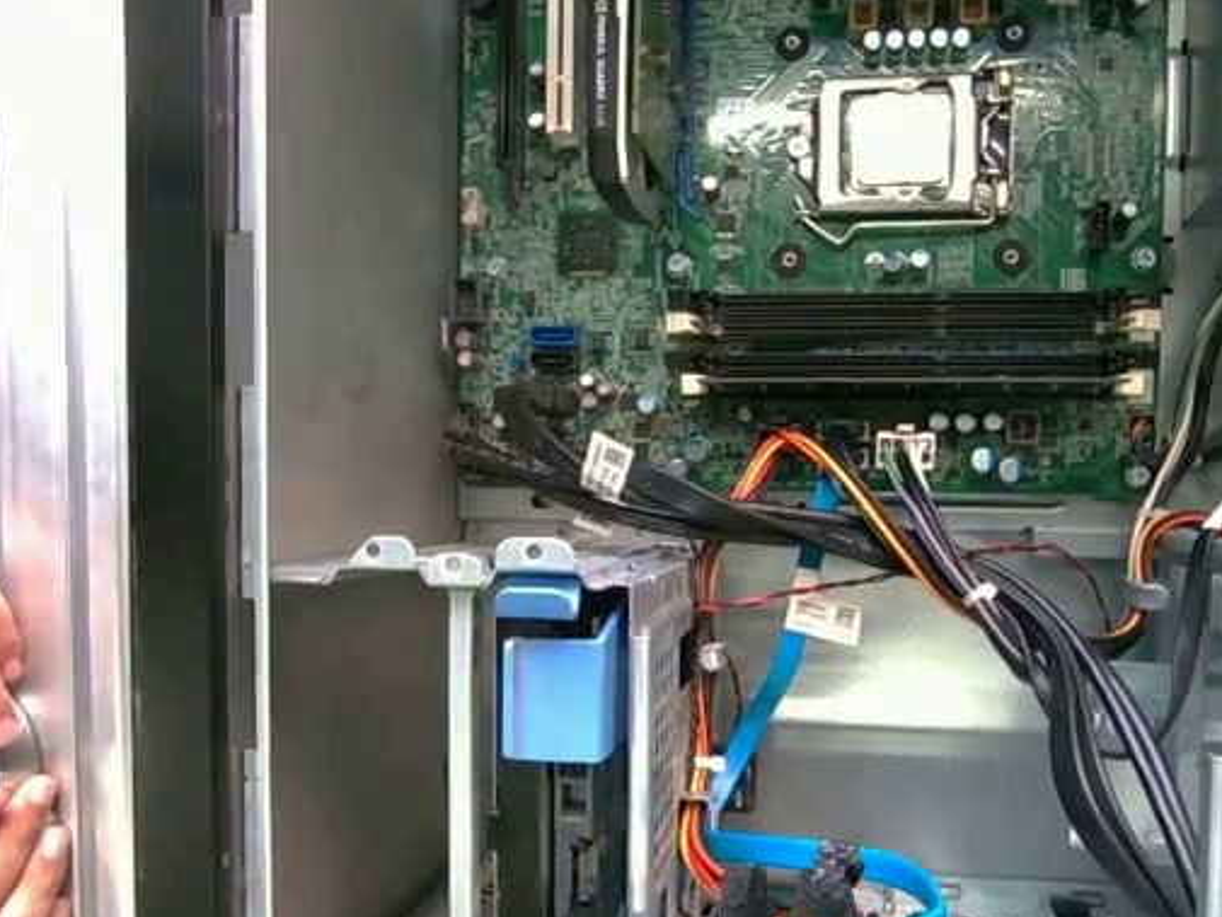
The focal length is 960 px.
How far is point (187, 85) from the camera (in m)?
0.190
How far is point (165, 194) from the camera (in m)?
0.191
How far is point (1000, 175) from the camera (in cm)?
31.8
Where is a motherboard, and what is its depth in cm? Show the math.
Pixel: (828, 187)
Opposite edges: (460, 209), (1162, 220)
Span in the image = sqrt((1162 - 460)^2 + (220 - 209)^2) = 702 px
True span: about 24.0 cm
Distance = focal length * true span / span in the image = 960 * 24.0 / 702 = 32.8 cm
